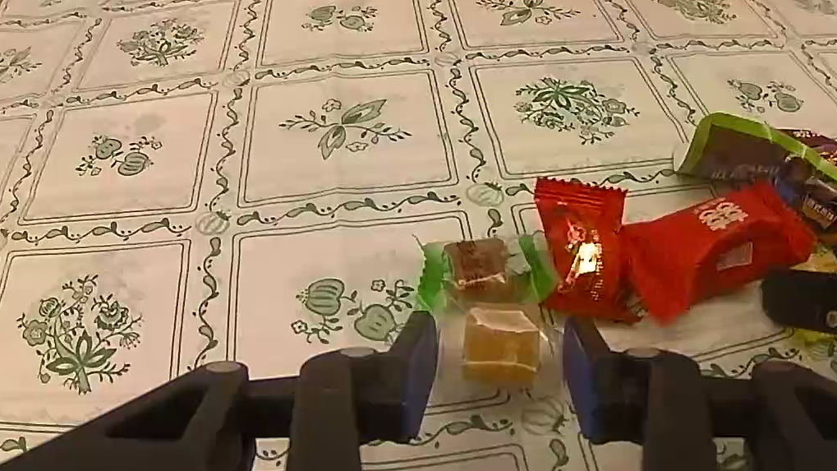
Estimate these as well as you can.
Question: Sweeping your eyes across this photo in one direction, from which side, right or left, should you start so that the bigger red pack located at (x=715, y=246) is seen before the tan candy located at (x=500, y=357)?
Answer: right

Question: After turning the image a quarter turn clockwise, would the tan candy located at (x=500, y=357) sit below or above the worktop located at (x=149, y=117)?
Answer: below

Question: If a scanner swept across the photo starting from its left edge, which would it reach first, the red sweet located at (x=585, y=250) or the bigger red pack located at (x=715, y=246)?
Answer: the red sweet

Question: If the items were listed from top to bottom as they appear in the image, would the red sweet located at (x=585, y=250) come before the worktop located at (x=149, y=117)?
Answer: no

Question: Would turning the camera to the right make the red sweet located at (x=585, y=250) drift toward the edge of the frame?
Answer: no

